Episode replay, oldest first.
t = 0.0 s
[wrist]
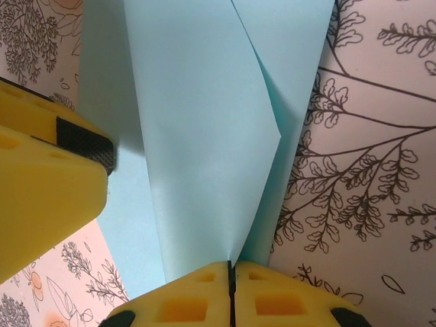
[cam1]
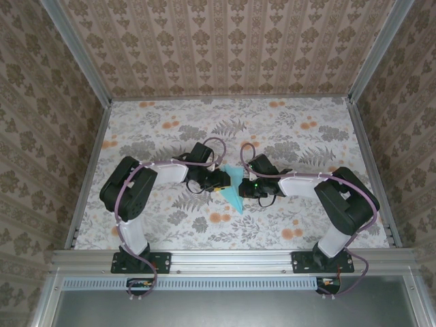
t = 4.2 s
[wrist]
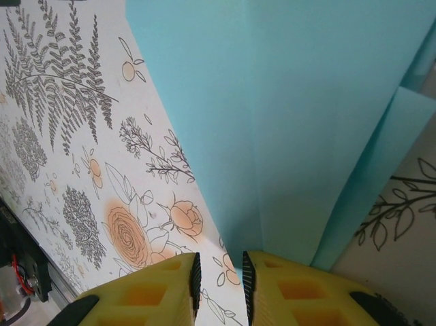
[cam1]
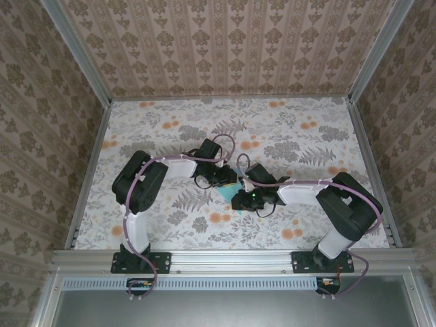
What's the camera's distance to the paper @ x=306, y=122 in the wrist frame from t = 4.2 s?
~0.068 meters.
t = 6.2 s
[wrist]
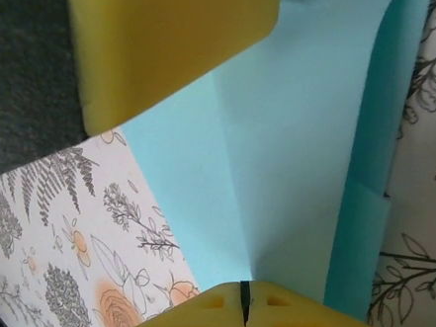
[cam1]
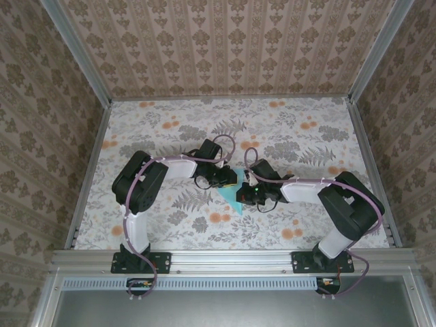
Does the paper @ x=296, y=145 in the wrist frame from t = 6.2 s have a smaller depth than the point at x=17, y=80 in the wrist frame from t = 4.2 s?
Yes.
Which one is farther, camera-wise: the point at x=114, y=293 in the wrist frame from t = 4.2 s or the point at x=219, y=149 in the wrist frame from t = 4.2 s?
The point at x=219, y=149 in the wrist frame from t = 4.2 s.
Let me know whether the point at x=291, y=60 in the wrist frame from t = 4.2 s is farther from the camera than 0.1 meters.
No.
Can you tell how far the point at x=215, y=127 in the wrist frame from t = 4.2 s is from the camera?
~0.088 meters.
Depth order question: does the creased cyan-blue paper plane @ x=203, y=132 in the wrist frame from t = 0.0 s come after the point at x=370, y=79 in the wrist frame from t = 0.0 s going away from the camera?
Yes.
